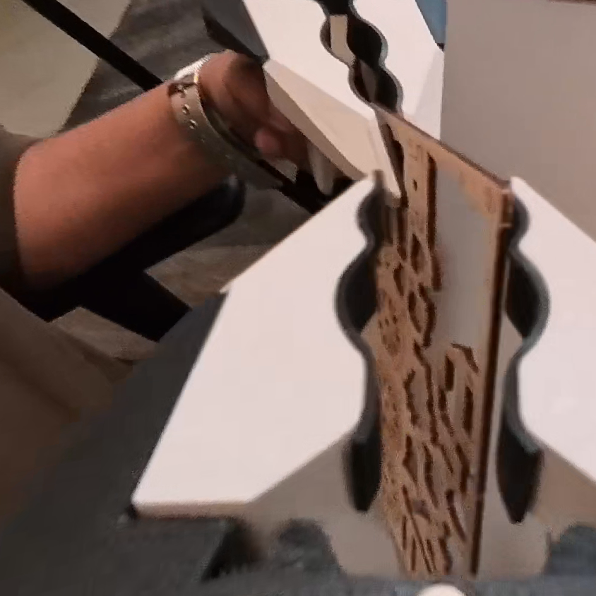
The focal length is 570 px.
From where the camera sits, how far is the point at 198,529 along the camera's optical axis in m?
0.069

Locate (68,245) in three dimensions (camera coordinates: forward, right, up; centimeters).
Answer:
(42.3, -14.0, 3.9)

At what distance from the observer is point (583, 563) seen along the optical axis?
5.5 cm

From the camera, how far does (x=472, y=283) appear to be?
0.137 meters

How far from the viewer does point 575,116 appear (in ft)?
0.833

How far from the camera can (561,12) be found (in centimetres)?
28.3

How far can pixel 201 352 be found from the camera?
0.295 feet

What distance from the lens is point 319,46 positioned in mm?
184

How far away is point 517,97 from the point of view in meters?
0.282

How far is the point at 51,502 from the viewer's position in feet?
0.248
